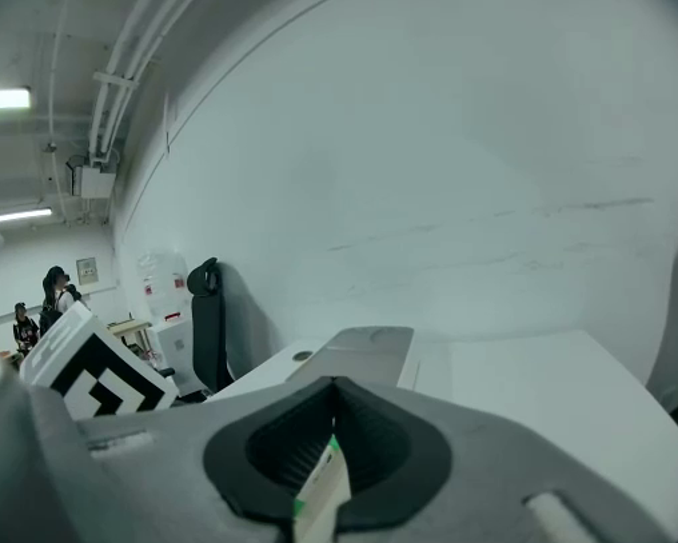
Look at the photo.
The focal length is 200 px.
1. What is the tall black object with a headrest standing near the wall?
It is a high-backed chair.
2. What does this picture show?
It shows a gripper's view of a white table against a pale wall, with an office-like room stretching away to the left.
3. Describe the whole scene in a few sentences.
A wide-angle view shows a pale room with a scuffed wall, a white table and a black high-backed chair. A gray and black gripper fills the foreground, with a black-and-white marker to its left. In the background on the left are a water dispenser, a couple of people, and pipes and lights along the ceiling.
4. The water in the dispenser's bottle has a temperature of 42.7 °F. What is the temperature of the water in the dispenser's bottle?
The water is at 42.7 °F.
5. Which of these two is further from the camera: the point at (367, 351), the point at (390, 312)?
The point at (390, 312).
